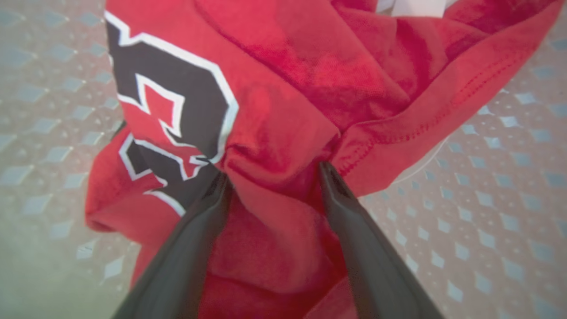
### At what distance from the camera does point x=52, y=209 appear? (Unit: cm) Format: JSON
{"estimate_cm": 8.7}

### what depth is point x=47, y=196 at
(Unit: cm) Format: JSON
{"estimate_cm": 8.7}

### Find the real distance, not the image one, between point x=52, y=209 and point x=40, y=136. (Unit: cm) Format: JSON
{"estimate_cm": 3.2}

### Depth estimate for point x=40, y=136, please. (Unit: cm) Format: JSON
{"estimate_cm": 8.8}

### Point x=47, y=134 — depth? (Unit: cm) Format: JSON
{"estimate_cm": 9.0}

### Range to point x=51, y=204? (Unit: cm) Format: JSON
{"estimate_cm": 8.7}

